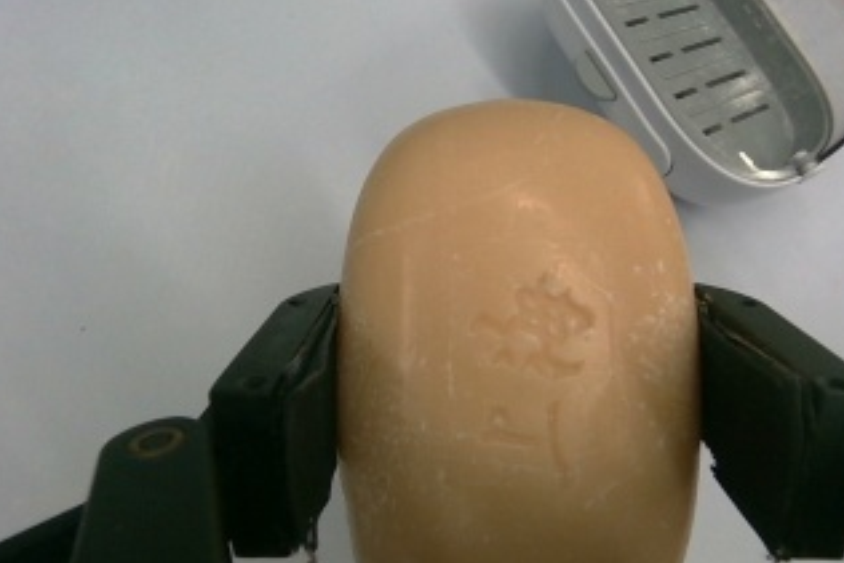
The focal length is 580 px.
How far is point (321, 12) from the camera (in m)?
0.236
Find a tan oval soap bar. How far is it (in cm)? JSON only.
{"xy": [519, 353], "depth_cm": 7.6}
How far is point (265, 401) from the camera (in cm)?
6.8
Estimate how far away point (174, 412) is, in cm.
19.5
